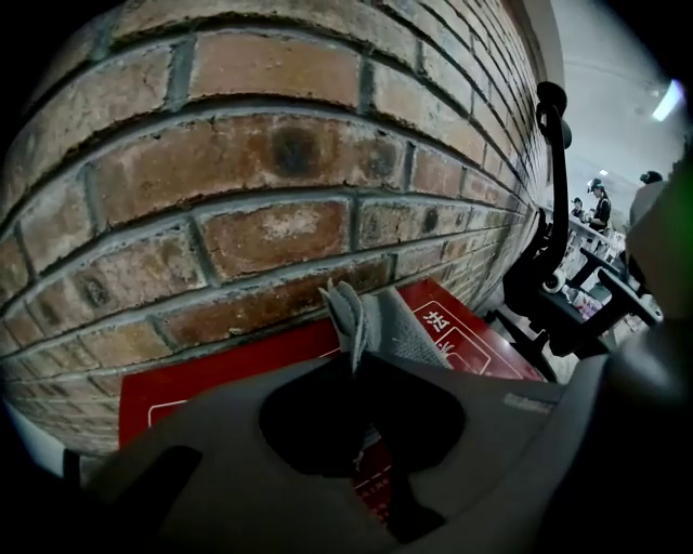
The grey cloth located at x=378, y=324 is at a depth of 4.8 in.
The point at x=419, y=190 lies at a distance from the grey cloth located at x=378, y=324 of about 5.7 in.
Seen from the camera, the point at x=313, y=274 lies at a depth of 5.7 in.
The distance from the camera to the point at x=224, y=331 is 4.8 in.
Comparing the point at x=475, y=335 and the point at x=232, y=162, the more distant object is the point at x=475, y=335.
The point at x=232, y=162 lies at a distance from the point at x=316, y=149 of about 2.1 in.
